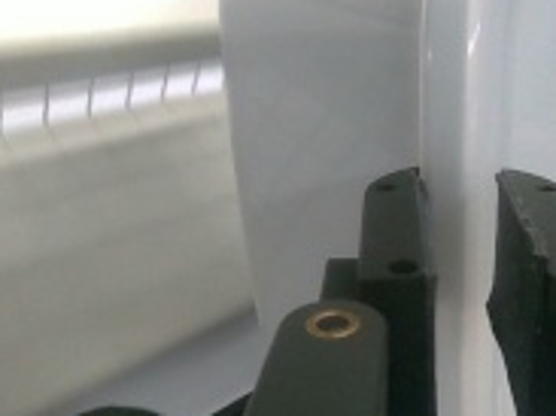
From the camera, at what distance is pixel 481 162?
0.381 feet

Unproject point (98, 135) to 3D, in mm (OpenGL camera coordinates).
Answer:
(-101, 42, -418)

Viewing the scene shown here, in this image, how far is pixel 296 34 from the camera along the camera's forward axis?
157 mm

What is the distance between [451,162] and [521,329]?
3.9 cm

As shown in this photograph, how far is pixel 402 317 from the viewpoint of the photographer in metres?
0.080

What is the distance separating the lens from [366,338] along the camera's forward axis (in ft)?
0.233

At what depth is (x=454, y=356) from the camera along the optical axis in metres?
0.129

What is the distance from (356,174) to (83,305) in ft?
0.723

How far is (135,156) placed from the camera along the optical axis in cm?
41.5

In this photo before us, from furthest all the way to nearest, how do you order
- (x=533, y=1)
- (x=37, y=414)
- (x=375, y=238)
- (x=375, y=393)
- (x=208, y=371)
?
(x=208, y=371)
(x=37, y=414)
(x=533, y=1)
(x=375, y=238)
(x=375, y=393)

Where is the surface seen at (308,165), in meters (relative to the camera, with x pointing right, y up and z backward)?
(0.008, 0.010, -0.167)

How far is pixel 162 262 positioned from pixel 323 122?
0.749ft

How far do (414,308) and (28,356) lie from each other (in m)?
0.271

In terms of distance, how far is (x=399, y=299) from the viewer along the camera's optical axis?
80mm

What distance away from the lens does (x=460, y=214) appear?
0.383 feet

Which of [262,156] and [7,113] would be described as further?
[7,113]

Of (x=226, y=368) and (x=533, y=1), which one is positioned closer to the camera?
(x=533, y=1)

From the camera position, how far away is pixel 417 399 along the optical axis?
82mm

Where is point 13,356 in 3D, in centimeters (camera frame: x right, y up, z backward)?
(-11.2, -6.6, -31.3)

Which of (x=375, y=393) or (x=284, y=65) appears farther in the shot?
(x=284, y=65)

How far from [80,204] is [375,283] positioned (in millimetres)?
319

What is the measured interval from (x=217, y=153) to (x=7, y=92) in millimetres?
120

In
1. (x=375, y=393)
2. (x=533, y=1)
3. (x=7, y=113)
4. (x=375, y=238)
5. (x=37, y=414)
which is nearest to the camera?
(x=375, y=393)
